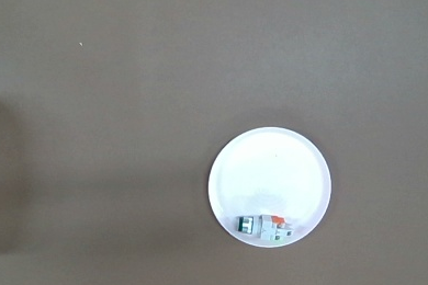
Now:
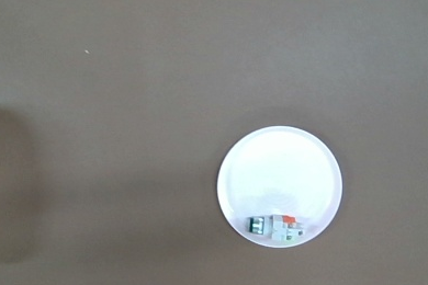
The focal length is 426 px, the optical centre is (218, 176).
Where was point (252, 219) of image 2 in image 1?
[242, 219]
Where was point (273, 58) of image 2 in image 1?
[269, 59]
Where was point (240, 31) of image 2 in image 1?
[237, 31]
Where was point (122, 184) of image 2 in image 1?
[112, 179]
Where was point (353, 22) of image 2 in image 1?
[348, 28]
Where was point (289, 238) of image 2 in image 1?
[277, 238]
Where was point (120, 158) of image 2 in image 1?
[110, 153]
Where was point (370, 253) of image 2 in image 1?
[355, 255]
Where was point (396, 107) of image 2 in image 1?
[386, 113]
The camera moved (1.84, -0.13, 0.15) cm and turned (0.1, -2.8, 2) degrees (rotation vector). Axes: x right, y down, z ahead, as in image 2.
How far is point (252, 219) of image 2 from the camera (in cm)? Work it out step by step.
In image 1: (242, 219)
Lens distortion: small
Without the rotation = (242, 219) rotated by (-0.1, 2.8, -2) degrees = (264, 219)
Parallax in x = 264 - 252 = 12 px
Pixels from centre = 264 - 218 = 46 px
Depth = (focal length * move right - pixels from centre * move ahead) / parallax = (426 * 1.84 - 46 * 0.15) / 12 = (783.84 - 6.9) / 12 = 776.94 / 12 = 64.7 cm
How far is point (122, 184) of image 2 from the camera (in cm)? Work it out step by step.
In image 1: (112, 179)
Lens distortion: small
Without the rotation = (112, 179) rotated by (-0.1, 2.8, -2) degrees = (134, 183)
Parallax in x = 134 - 122 = 12 px
Pixels from centre = 134 - 218 = -84 px
Depth = (focal length * move right - pixels from centre * move ahead) / parallax = (426 * 1.84 - (-84) * 0.15) / 12 = (783.84 - (-12.6)) / 12 = 796.44 / 12 = 66.4 cm
